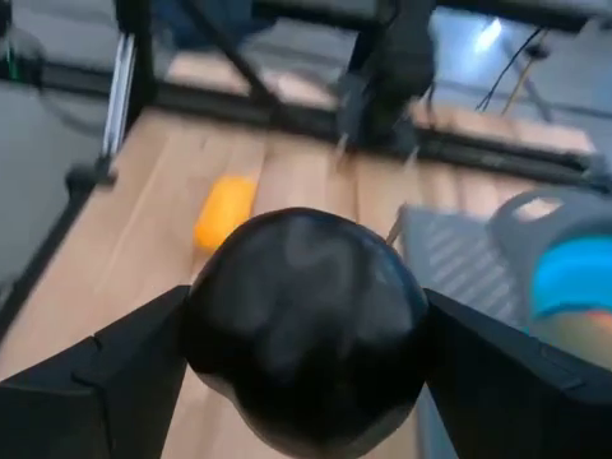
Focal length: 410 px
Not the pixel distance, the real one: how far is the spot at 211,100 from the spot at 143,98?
Roughly 10.0cm.
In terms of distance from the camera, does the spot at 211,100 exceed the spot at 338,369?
Yes
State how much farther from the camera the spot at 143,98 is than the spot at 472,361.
Just about 50.9cm.
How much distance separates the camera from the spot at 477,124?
Its depth is about 74.6cm.
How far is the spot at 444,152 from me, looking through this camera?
Depth: 64.7cm.
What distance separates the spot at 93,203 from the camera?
The depth is 46.9cm.
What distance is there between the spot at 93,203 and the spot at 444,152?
roughly 50.1cm
